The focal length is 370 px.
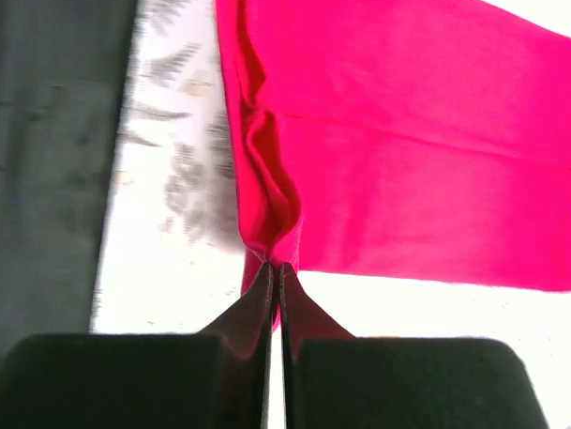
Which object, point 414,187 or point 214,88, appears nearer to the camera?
point 214,88

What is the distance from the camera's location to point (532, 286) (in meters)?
0.359

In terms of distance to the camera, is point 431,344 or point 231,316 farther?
point 231,316

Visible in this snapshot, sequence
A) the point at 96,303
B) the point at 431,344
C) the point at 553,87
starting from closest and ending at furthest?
the point at 431,344 < the point at 96,303 < the point at 553,87

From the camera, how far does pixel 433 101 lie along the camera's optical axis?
0.285 m

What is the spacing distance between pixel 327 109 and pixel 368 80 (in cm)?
3.8

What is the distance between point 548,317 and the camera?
0.381m

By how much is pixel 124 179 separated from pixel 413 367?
0.237 metres

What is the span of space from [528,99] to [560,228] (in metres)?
0.129

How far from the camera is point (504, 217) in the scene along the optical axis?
1.078 feet

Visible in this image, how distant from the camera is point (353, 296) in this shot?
0.997ft

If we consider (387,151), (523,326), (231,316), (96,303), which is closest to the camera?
(231,316)

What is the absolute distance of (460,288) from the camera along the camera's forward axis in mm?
337

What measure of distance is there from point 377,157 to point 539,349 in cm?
29.3

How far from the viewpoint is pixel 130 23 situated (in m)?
0.220

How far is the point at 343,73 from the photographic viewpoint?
26.0 centimetres

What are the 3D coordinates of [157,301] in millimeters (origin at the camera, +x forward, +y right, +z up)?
(257, -91, -62)

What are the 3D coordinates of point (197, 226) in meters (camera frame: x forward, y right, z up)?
(0.256, -0.061, -0.009)

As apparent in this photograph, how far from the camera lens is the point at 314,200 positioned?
26.9 cm

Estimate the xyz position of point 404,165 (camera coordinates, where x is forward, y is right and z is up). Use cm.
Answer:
(28.9, 9.3, 3.8)

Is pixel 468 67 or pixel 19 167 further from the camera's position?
pixel 468 67

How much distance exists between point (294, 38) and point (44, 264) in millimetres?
220

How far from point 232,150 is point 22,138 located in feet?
0.410
